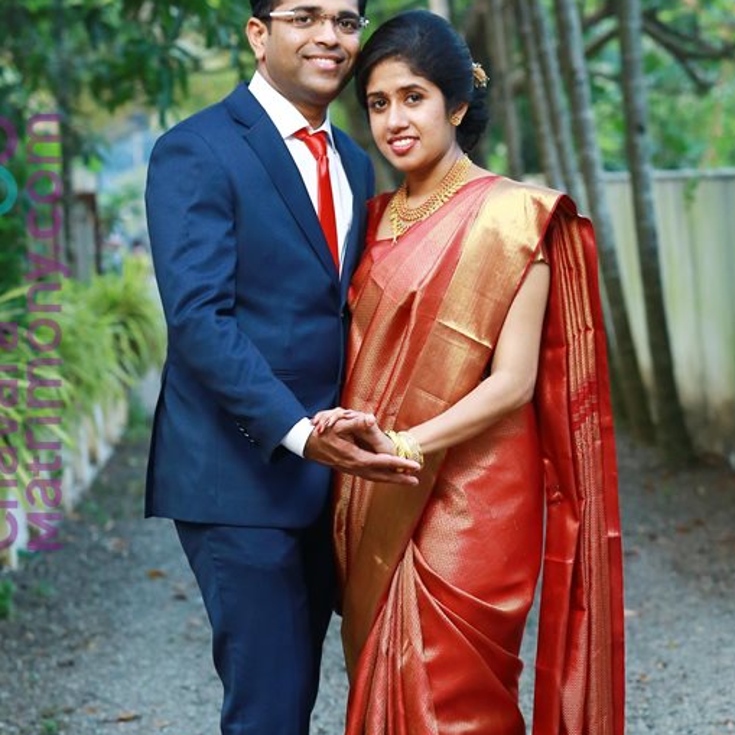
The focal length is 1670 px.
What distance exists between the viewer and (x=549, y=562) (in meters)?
3.54

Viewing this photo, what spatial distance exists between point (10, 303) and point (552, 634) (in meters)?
5.81

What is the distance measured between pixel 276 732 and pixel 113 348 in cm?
798

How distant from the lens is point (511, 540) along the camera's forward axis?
340cm

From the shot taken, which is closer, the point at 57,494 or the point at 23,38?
the point at 57,494

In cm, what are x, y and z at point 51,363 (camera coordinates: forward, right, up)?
(787, -149, 2)

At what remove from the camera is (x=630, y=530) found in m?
7.98

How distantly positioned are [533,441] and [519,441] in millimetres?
53

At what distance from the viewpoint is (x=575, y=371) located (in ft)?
11.4

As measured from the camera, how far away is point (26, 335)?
8.21 meters

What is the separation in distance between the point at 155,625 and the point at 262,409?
3574 millimetres

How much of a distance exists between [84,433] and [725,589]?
4.07 meters

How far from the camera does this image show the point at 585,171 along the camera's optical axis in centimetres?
925

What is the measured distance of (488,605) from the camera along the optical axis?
11.0ft

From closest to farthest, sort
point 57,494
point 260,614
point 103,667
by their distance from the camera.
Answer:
point 260,614 → point 103,667 → point 57,494

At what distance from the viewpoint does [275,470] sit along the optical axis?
11.1 ft

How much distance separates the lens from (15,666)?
19.3 ft

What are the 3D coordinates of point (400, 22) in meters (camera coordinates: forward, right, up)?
(3.35, 0.07, 0.69)

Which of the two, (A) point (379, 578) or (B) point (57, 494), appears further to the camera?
(B) point (57, 494)

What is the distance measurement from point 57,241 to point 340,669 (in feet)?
19.2

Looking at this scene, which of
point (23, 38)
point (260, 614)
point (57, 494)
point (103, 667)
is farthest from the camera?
point (23, 38)

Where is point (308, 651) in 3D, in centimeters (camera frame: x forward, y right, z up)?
(345, -12, -59)

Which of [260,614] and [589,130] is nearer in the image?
[260,614]
